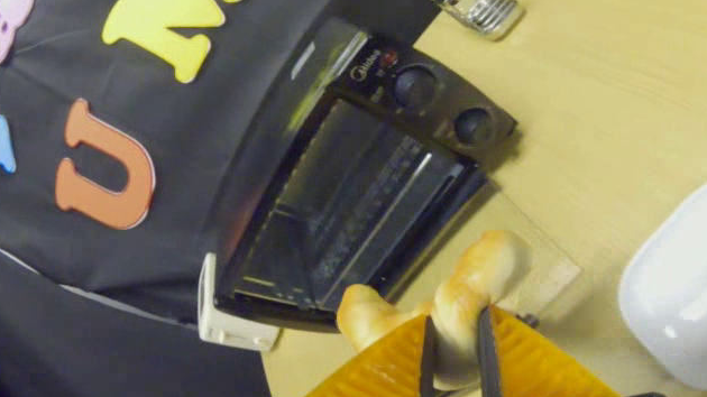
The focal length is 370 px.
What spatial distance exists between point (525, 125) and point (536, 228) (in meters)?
0.132

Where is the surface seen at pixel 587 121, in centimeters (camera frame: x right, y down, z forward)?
(21.2, -8.0, 27.1)

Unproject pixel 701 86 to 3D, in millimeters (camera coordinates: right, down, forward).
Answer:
(275, -103, 171)

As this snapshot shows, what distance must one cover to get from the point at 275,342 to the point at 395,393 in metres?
0.702

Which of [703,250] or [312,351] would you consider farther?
[312,351]

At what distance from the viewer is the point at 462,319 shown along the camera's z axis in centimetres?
13.3

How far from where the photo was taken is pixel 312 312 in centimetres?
41.0

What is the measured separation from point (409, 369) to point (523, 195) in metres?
0.263

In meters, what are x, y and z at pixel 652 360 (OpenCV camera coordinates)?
(0.191, 0.137, 0.157)

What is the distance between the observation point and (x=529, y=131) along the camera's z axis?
13.01 inches

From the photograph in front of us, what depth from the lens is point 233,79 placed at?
28.15 inches

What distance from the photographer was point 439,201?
0.359 metres

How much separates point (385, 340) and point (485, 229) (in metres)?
0.247

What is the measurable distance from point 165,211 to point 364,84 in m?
0.776

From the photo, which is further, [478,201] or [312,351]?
[312,351]

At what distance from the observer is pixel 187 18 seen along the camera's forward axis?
624 mm

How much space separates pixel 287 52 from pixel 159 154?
0.405 meters

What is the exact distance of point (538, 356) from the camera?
95mm

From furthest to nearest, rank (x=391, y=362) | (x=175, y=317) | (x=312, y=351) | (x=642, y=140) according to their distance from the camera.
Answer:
(x=175, y=317)
(x=312, y=351)
(x=642, y=140)
(x=391, y=362)

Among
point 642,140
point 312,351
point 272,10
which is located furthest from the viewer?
point 272,10

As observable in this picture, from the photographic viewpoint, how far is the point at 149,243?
0.881 m

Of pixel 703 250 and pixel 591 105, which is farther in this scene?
pixel 591 105

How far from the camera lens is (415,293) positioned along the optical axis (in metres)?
0.395
